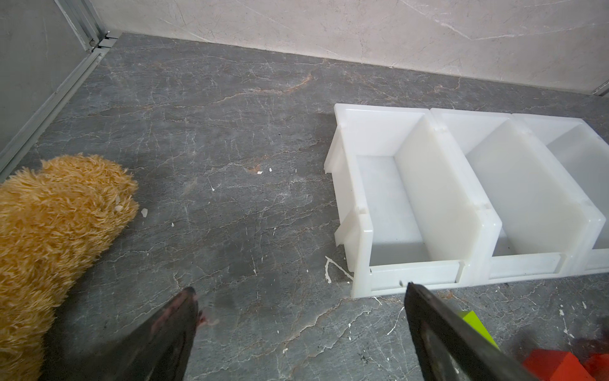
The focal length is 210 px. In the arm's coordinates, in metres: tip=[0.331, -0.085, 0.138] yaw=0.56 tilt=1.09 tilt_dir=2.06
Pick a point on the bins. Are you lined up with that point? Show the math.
Bins: pixel (438, 197)
Going straight down, the gripper lands at: (286, 325)
Gap right in the image ≈ 0.157 m
Gap up in the image ≈ 0.108 m
Image right, in the arm's axes = (cos(yaw), sin(yaw)) = (cos(0.56), sin(0.56)) = (0.847, 0.531)
Image up, in the arm's axes = (-sin(yaw), cos(yaw)) = (-0.531, 0.847)
Move = gap right · image right + gap up · image up = 0.157 · (0.847, 0.531) + 0.108 · (-0.531, 0.847) = (0.076, 0.175) m
Target = tip + move = (0.331, -0.085) + (0.076, 0.175) = (0.407, 0.090) m
Length of the move = √(0.076² + 0.175²) = 0.191 m
Lined up (within 0.02 m)? 0.191 ≥ 0.02, so no
